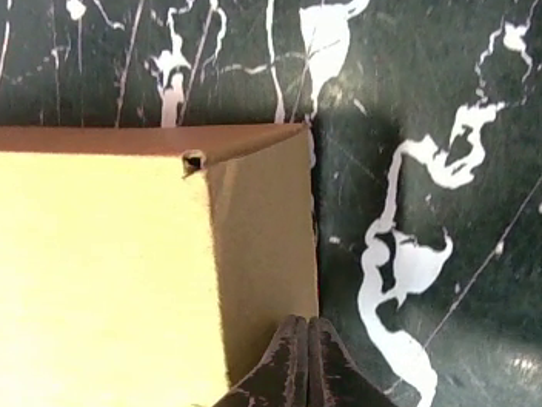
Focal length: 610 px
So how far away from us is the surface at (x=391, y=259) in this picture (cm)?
Approx. 15.8 centimeters.
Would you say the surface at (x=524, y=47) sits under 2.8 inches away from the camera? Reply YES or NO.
NO.
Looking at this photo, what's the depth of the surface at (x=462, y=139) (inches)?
Approx. 5.6 inches.
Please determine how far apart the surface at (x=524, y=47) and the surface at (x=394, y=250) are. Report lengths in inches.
Approx. 2.3 inches.
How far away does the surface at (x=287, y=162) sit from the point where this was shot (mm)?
Approx. 149 millimeters.
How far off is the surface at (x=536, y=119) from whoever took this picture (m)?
Approx. 0.134 meters.
